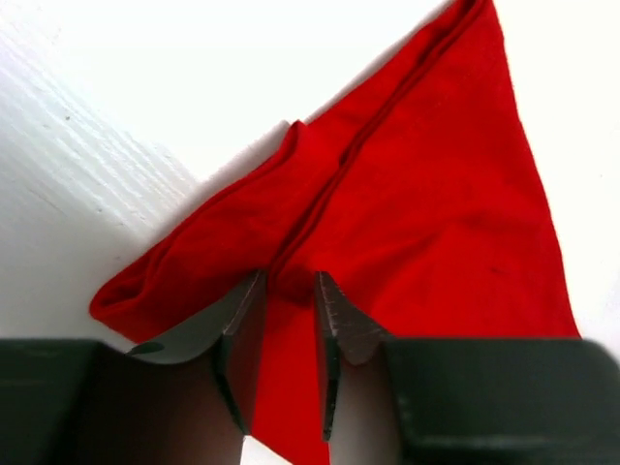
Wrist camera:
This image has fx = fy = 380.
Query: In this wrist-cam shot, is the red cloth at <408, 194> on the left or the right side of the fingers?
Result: Right!
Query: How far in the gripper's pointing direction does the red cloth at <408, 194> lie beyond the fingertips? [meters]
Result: 0.041 m in the pointing direction.
